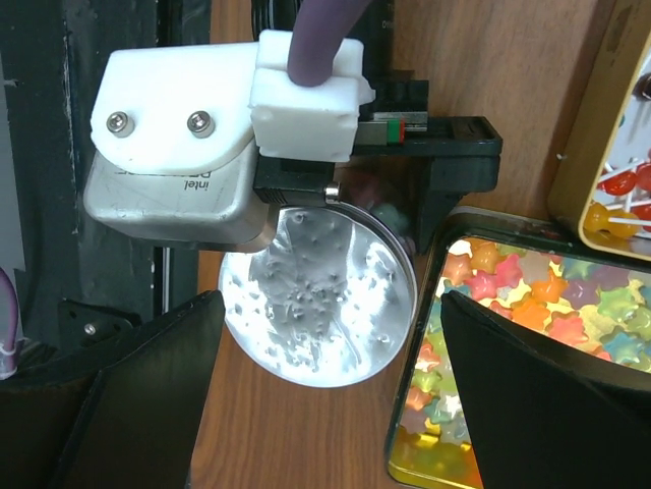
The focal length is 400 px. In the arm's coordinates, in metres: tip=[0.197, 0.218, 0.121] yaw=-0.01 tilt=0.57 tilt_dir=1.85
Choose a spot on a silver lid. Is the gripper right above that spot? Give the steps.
Silver lid: at (321, 303)
Going straight down, the gripper lands at: (337, 282)
Offset right in the image: about -0.006 m
Offset up in the image: about -0.009 m
Image right, in the arm's axes = (cos(yaw), sin(yaw)) = (cos(-0.01), sin(-0.01)) = (1.000, -0.010)
Image up, in the arm's axes = (-sin(yaw), cos(yaw)) = (0.010, 1.000)
Move = offset right * image right + offset up * image up = -0.006 * (1.000, -0.010) + (-0.009) * (0.010, 1.000) = (-0.006, -0.009) m
Target = tip + move = (0.197, 0.218) + (-0.006, -0.009) = (0.191, 0.209) m
Distance to move = sqrt((-0.006)^2 + (-0.009)^2) = 0.011 m
Lined up (within 0.02 m)? 0.011 < 0.02, so yes
